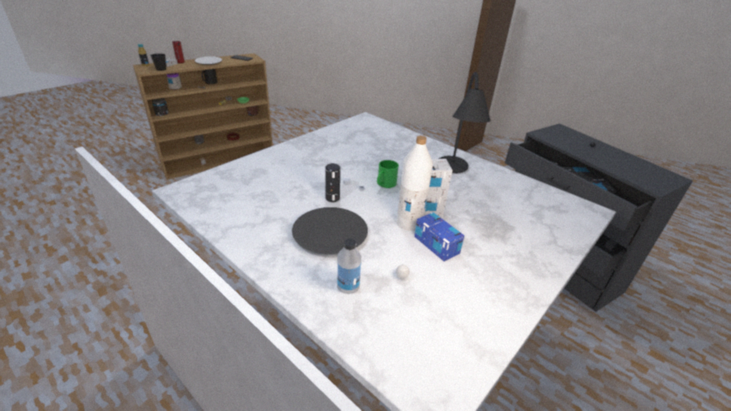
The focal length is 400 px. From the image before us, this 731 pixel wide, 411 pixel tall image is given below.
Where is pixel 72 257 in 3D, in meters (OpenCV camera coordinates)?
(-1.586, 0.280, 2.163)

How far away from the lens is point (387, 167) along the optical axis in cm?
154.1

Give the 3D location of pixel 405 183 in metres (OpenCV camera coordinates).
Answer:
(0.123, -0.066, 1.219)

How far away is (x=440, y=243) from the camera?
3.863 feet

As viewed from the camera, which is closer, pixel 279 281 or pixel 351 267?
pixel 351 267

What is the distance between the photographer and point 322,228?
4.213ft

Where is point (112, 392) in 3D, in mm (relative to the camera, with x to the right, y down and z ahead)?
(-992, 734, 1567)

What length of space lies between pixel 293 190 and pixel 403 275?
57.5 centimetres

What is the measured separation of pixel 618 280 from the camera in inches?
76.18

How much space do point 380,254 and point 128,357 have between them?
4.134 ft

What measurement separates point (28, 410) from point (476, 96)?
6.441 feet

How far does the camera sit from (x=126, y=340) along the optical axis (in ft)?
5.776

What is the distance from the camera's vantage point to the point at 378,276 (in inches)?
44.43

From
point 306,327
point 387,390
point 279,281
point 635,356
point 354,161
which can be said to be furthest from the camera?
point 635,356

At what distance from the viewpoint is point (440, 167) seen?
1.264 m

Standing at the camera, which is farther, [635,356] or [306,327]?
[635,356]

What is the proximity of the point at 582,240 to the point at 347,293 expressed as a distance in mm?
808

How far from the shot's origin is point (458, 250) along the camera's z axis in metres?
1.207

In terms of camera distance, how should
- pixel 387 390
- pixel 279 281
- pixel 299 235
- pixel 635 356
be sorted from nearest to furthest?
pixel 387 390
pixel 279 281
pixel 299 235
pixel 635 356

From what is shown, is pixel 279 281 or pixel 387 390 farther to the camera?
pixel 279 281

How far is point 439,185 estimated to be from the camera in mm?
1281

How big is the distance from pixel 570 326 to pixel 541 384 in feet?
1.315

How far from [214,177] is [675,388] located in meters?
2.093
